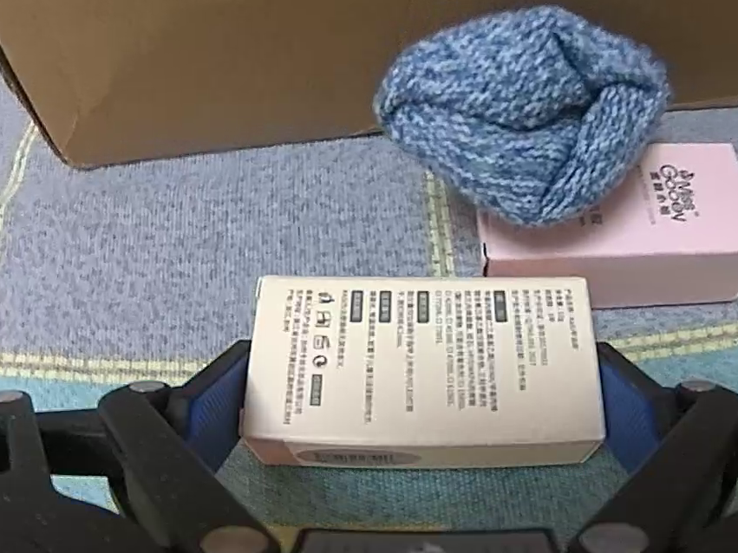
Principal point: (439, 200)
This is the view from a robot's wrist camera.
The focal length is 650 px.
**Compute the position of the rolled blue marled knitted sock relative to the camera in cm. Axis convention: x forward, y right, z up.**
12.6, 1.9, 1.5

